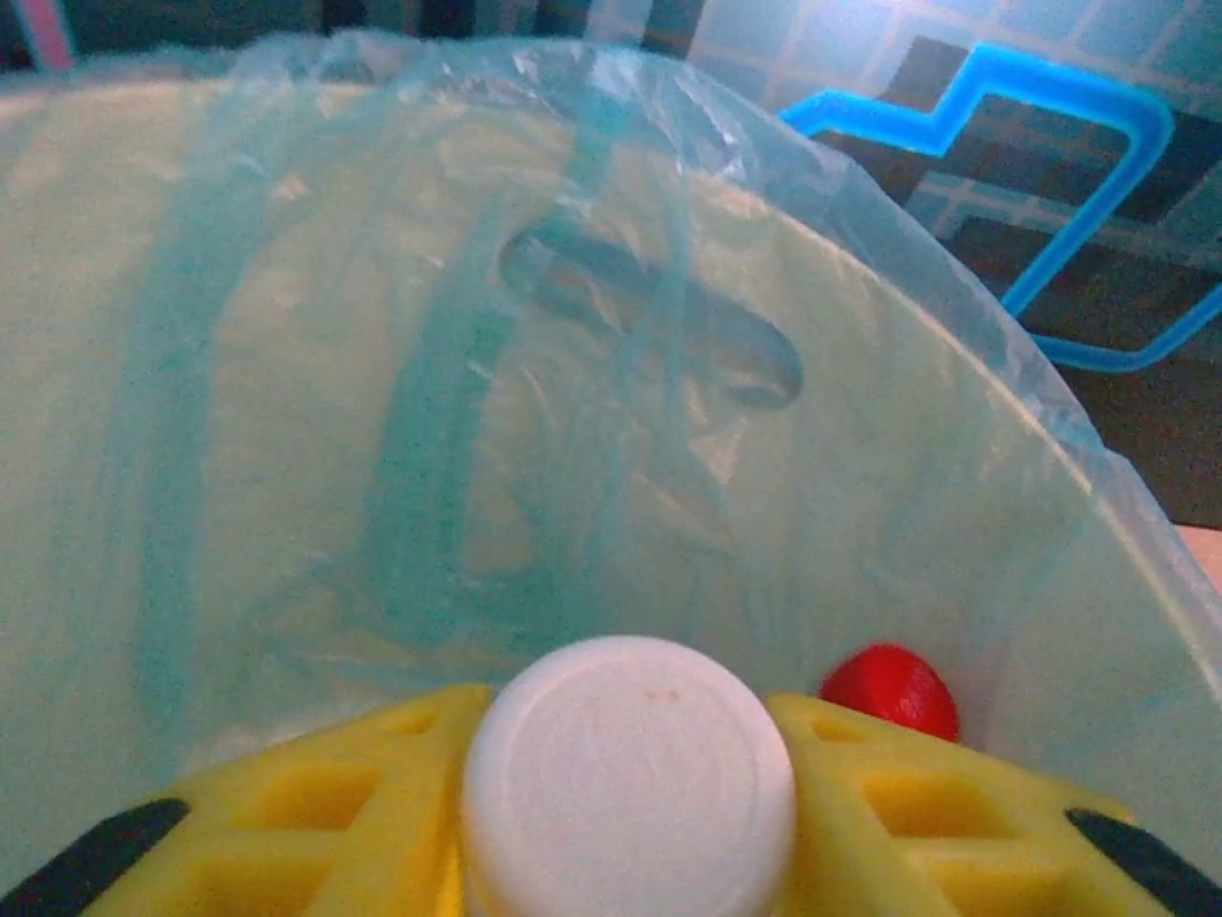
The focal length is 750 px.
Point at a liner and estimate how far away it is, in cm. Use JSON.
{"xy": [289, 383], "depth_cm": 20.1}
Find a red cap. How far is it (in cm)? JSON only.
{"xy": [890, 690], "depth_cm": 18.1}
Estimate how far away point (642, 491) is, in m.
0.23
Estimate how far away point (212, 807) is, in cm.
6.3
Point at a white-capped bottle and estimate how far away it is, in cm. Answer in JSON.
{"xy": [631, 772], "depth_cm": 6.9}
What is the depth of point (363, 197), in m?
0.17
